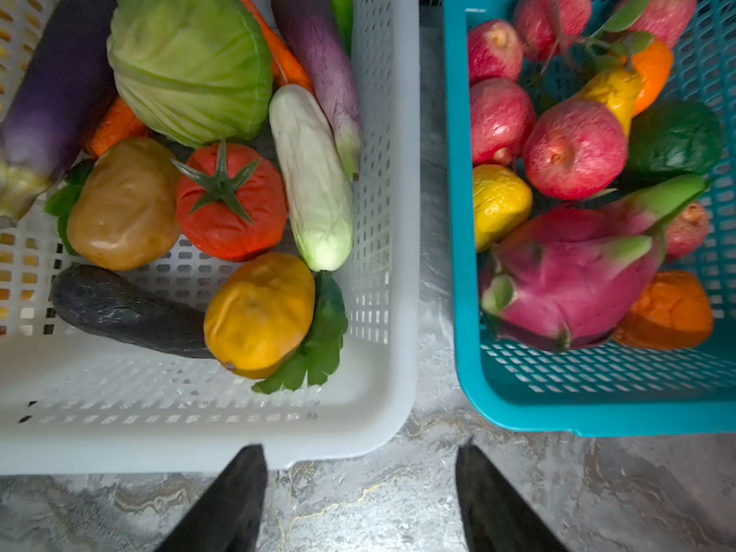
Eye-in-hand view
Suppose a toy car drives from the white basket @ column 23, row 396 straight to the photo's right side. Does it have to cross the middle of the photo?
yes
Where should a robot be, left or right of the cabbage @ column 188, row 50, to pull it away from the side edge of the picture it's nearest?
right
